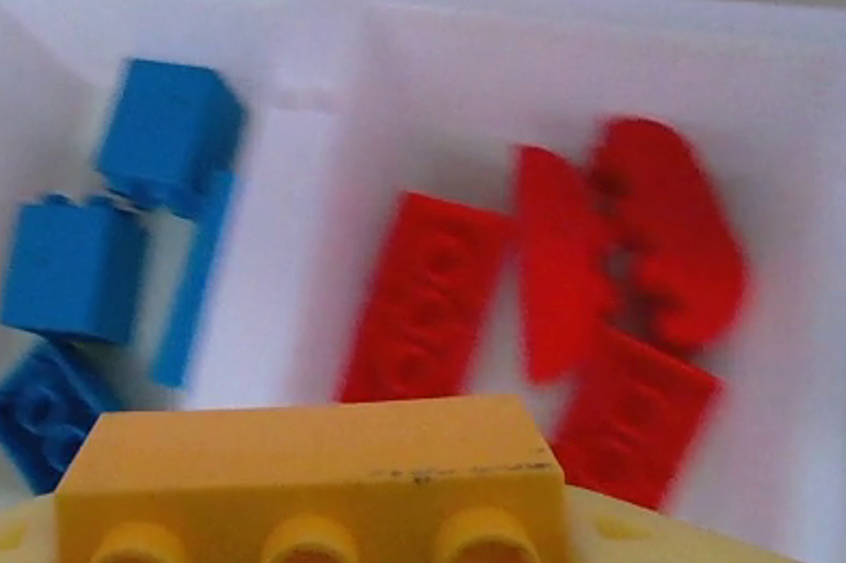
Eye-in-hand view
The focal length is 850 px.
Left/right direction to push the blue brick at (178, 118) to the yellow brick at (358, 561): right.
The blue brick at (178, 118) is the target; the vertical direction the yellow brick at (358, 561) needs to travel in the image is up.
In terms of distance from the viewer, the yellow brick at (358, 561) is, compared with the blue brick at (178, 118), closer.
